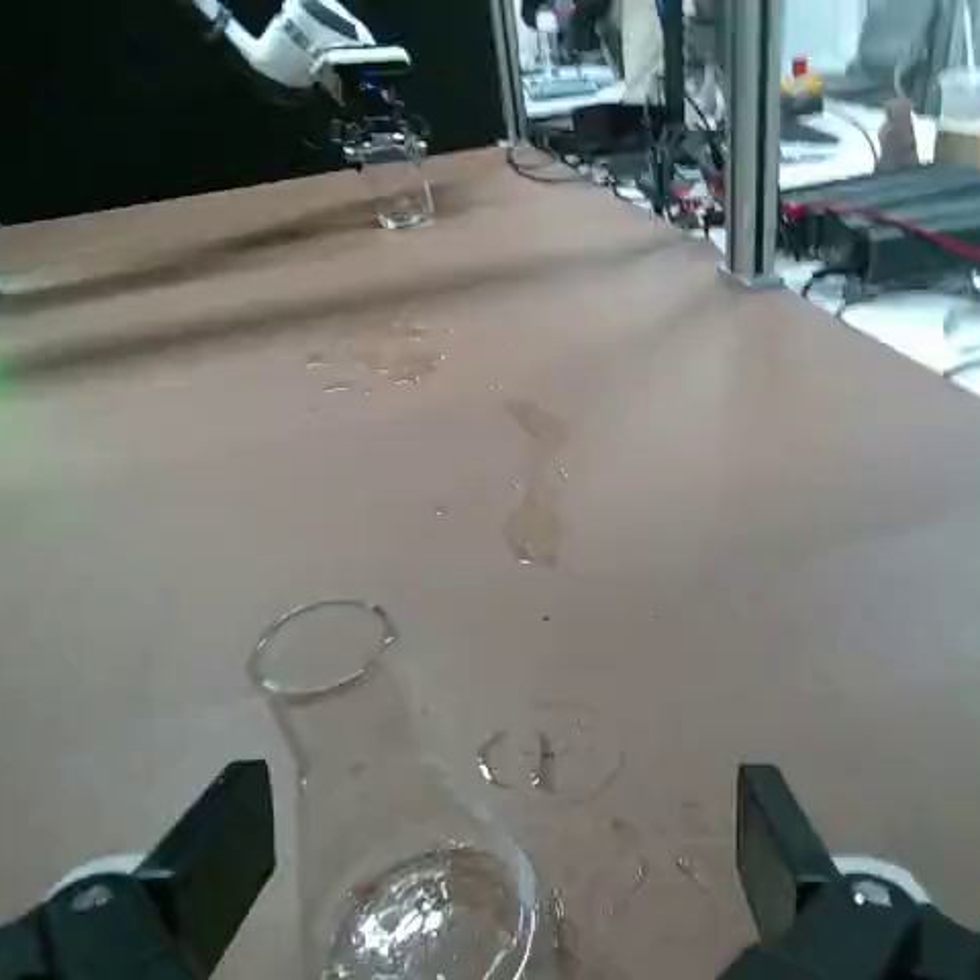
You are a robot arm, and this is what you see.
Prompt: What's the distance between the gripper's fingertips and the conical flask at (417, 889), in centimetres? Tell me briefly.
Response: The distance separating the conical flask at (417, 889) from the fingertips is 17.1cm.

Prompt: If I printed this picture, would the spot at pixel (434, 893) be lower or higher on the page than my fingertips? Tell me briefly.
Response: In the picture, the spot at pixel (434, 893) appears lower than the fingertips.

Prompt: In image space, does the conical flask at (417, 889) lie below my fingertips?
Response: Yes.

